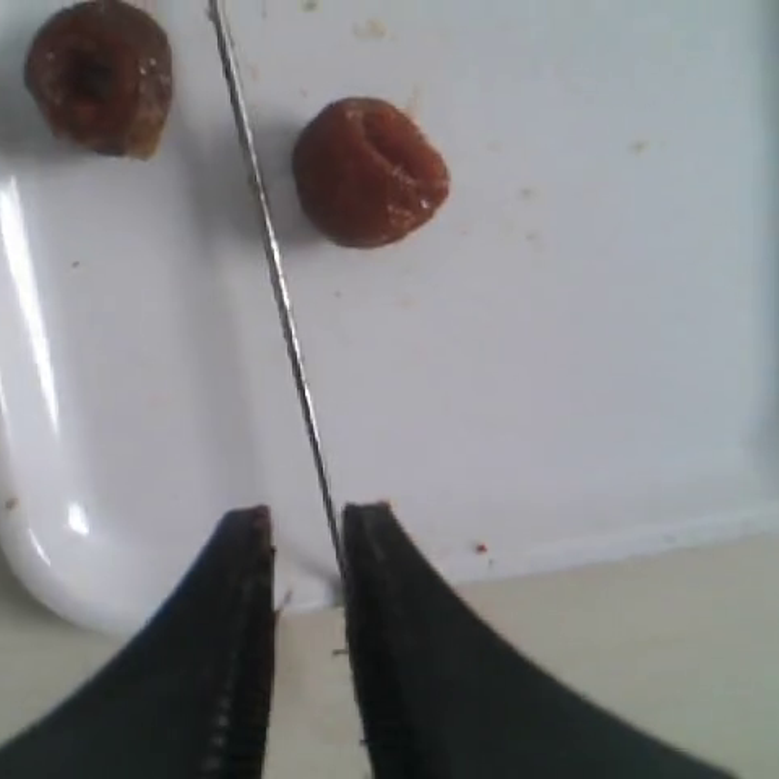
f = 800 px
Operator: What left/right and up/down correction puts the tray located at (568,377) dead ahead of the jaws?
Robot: right 5.9 centimeters, then up 0.5 centimeters
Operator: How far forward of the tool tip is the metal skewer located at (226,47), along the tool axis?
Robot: ~6.8 centimeters
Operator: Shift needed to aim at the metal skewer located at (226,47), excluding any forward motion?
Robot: left 1.5 centimeters, then up 7.3 centimeters
